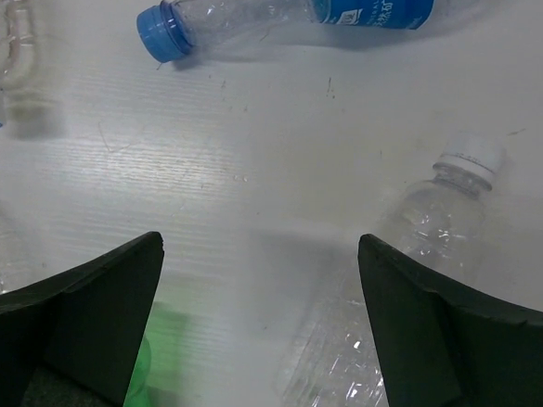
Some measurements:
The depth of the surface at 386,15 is 19.9 cm.
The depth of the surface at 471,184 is 19.7 cm.
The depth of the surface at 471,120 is 23.2 cm.
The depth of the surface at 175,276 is 24.9 cm.
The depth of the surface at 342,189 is 24.0 cm.
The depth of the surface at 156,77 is 24.7 cm.
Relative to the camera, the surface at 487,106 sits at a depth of 23.1 cm.
